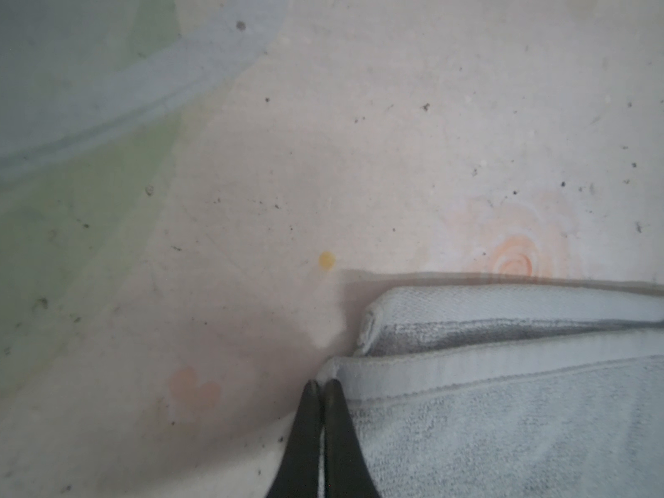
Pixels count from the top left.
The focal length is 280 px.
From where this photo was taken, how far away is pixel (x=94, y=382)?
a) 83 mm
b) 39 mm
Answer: a)
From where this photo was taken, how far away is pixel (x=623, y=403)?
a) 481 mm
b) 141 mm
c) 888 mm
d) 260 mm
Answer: b)
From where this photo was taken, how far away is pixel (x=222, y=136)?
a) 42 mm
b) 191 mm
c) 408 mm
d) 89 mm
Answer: d)
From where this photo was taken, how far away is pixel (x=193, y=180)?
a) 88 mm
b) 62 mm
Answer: a)
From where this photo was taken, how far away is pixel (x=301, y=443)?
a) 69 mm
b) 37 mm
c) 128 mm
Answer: a)
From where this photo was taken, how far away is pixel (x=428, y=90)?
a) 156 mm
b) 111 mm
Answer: b)
